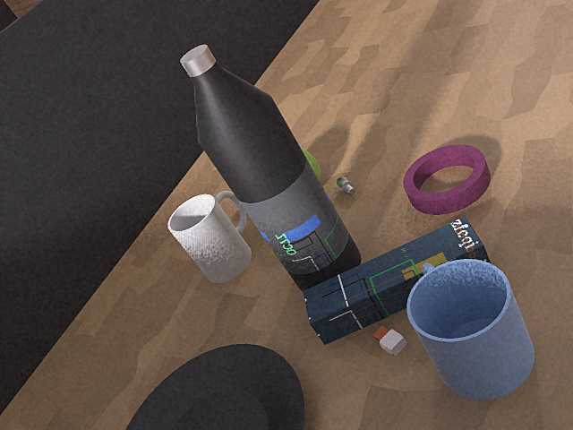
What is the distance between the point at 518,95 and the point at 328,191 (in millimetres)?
290

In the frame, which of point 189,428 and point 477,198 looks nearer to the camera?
point 189,428

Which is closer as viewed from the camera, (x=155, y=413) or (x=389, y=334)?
(x=389, y=334)

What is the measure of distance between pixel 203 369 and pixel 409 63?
0.629 meters

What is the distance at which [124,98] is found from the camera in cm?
114.8

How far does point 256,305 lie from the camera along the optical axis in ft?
2.479

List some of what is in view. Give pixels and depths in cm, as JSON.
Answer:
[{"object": "box", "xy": [385, 281], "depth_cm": 62.5}, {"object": "plug", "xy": [345, 185], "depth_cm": 82.9}]

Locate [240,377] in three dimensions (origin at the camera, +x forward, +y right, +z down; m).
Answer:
(0.666, -0.051, 0.180)

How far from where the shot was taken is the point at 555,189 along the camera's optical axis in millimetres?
664

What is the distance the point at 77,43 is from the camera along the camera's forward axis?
1071 millimetres

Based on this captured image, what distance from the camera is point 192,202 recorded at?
821 mm

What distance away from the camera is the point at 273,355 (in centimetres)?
65.1

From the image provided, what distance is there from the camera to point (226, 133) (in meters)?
0.580

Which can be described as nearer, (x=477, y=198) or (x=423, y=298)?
(x=423, y=298)

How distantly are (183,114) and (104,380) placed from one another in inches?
25.26

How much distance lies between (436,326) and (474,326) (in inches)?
1.61

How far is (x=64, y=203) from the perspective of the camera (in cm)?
104.5

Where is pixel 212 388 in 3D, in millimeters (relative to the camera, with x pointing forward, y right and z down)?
(677, -83, 195)
